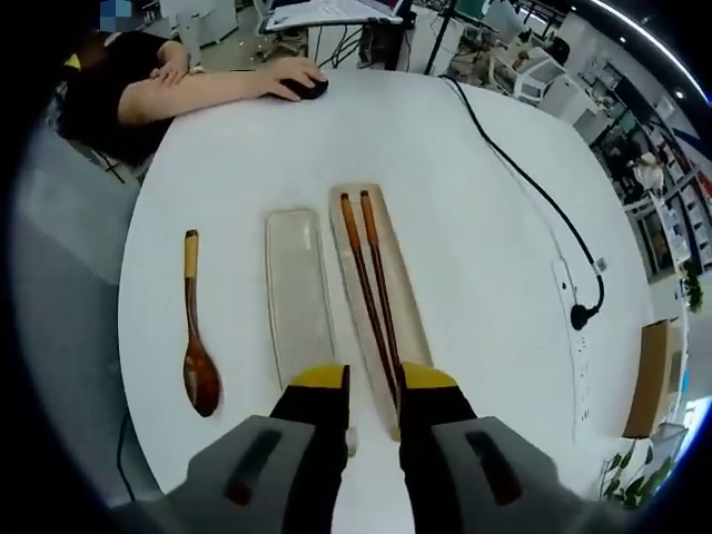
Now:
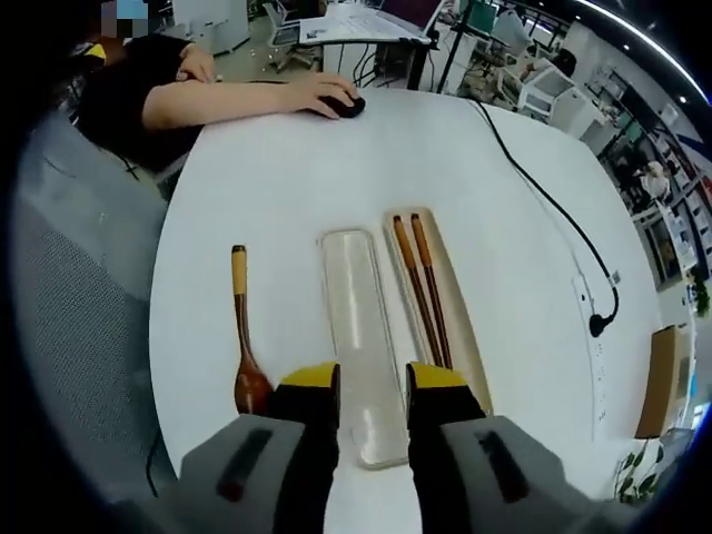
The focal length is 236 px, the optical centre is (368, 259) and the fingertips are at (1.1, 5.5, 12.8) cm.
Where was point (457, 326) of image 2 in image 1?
[406, 311]
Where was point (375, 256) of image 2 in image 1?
[319, 235]
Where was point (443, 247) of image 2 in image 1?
[391, 227]
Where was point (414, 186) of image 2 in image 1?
[370, 161]
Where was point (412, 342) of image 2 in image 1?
[353, 324]
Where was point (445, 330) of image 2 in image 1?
[390, 314]
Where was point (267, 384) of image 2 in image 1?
[211, 363]
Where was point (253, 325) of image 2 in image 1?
[200, 306]
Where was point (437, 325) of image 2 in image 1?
[382, 308]
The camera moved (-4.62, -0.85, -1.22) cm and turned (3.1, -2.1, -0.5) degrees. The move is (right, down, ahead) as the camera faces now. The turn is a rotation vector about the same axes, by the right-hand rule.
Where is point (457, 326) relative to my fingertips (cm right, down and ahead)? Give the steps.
Same point in image 1: (406, 311)
Lens distortion: too large to triangulate
Depth ≈ 20.0 cm
Right of the camera ≈ 8.3 cm
Down from the camera ≈ 6.2 cm
From the fingertips = (right, down, depth) - fingertips = (8.3, 6.2, 20.0) - (1.1, 5.5, 12.8) = (7.2, 0.7, 7.2) cm
If I closed now, would that point be between the fingertips? no
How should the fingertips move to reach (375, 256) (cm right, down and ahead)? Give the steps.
Same point in image 1: (319, 235)
Lens distortion: small
With the camera's turn undone = (319, 235) rotated by (-3.1, 2.1, 0.5) degrees = (328, 248)
Disparity in x = 328 - 375 = -47 px
Pixels from centre = 328 - 368 = -40 px
Depth = (focal length * move right - pixels from centre * move ahead) / disparity = (236 * (-4.62) - (-40) * (-1.22)) / (-47) = (-1090.32 - 48.8) / (-47) = -1139.12 / (-47) = 24.2 cm
Right of the camera = (x - centre x) * depth / focal length = (375 - 368) * 24.2 / 236 = 0.7 cm
Down from the camera = (y - centre y) * depth / focal length = (256 - 259) * 24.2 / 236 = -0.3 cm
From the fingertips = (right, down, depth) - fingertips = (0.7, -0.3, 24.2) - (1.1, 5.5, 12.8) = (-0.4, -5.8, 11.4) cm
If I closed now, would that point be between the fingertips? no
